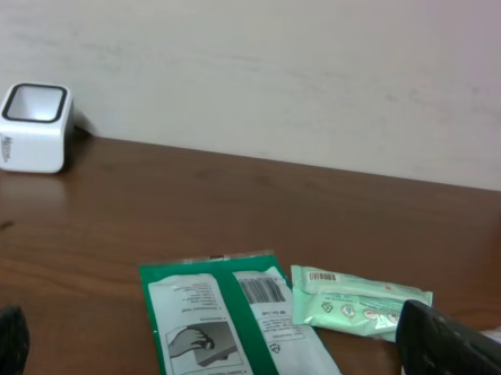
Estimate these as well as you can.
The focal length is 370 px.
The lateral offset of the pale green wipes packet from the gripper fingertips is 12.1 centimetres right.
The alignment correction needed for the green pack at (x=243, y=359) in the gripper frame is 2.7 centimetres right and 14.3 centimetres down.
Looking down the gripper's axis, the fingertips are behind the green pack at (x=243, y=359) by 12.2 centimetres.
The forward offset of the pale green wipes packet from the gripper's fingertips along the gripper's axis is 17.8 centimetres.
